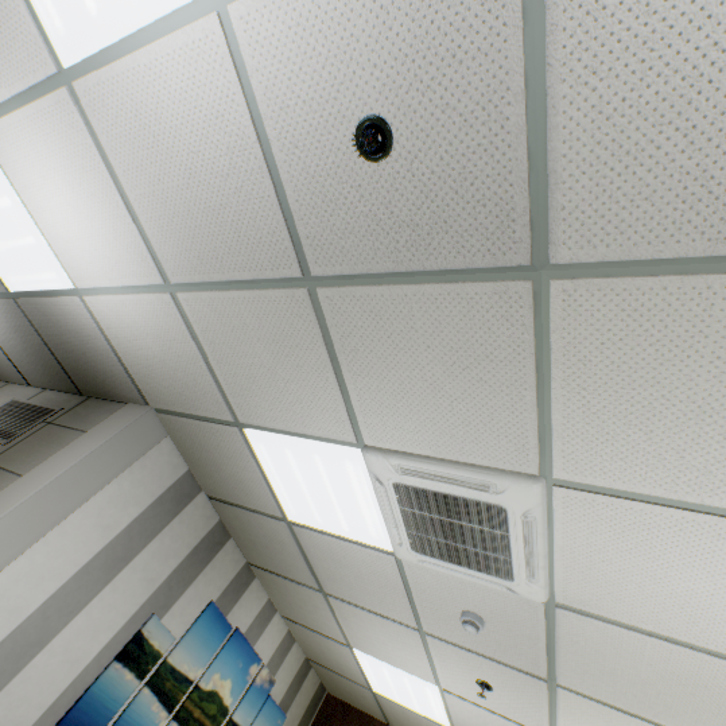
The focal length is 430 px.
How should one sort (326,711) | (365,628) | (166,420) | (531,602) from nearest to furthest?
1. (531,602)
2. (166,420)
3. (365,628)
4. (326,711)

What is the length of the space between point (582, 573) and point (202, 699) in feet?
12.8

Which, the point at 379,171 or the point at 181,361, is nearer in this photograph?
the point at 379,171

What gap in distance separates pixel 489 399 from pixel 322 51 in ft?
4.60

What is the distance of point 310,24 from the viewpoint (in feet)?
4.66

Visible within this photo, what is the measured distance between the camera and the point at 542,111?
1240 millimetres

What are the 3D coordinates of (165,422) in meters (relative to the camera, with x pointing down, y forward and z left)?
(0.49, 3.53, 1.59)

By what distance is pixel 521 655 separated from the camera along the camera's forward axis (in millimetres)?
2861

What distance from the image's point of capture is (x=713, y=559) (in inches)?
67.5

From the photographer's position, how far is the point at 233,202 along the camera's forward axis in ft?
6.43

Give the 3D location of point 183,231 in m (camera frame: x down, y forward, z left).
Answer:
(-0.65, 2.21, 0.88)

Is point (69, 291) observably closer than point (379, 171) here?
No

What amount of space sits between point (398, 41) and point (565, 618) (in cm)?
290

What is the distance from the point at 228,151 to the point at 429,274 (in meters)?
0.97

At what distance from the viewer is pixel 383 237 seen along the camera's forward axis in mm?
1687

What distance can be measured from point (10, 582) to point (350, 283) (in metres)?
2.92

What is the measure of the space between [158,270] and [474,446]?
6.45 feet

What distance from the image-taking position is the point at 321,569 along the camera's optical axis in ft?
12.0

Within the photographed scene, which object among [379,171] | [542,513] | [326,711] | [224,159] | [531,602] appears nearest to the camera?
[379,171]

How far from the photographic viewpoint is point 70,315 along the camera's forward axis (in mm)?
3295

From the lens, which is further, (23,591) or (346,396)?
(23,591)

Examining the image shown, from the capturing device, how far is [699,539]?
170 cm

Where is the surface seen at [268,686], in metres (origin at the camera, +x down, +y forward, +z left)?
(3.70, 4.81, 1.07)
